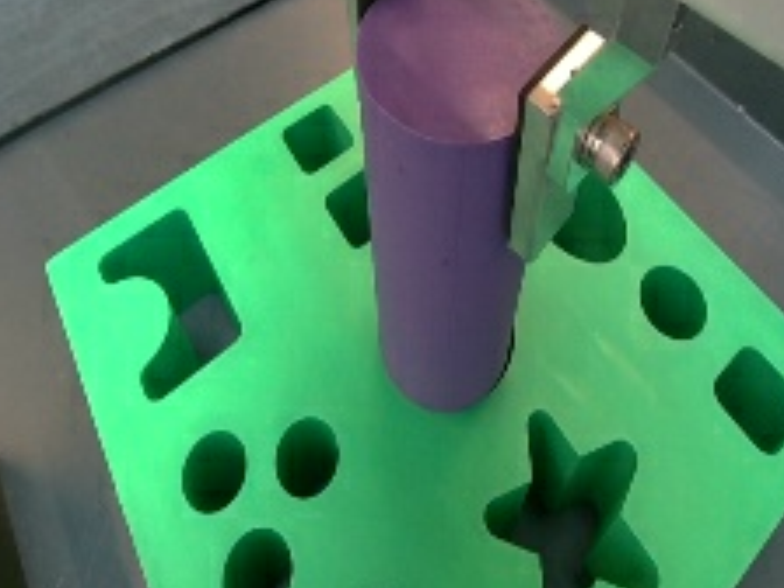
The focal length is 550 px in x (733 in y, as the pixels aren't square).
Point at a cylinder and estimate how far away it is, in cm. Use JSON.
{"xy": [446, 57], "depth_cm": 12.5}
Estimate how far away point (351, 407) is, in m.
0.198
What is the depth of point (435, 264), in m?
0.140
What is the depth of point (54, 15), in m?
0.328
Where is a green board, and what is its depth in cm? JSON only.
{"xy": [285, 505], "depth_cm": 18.2}
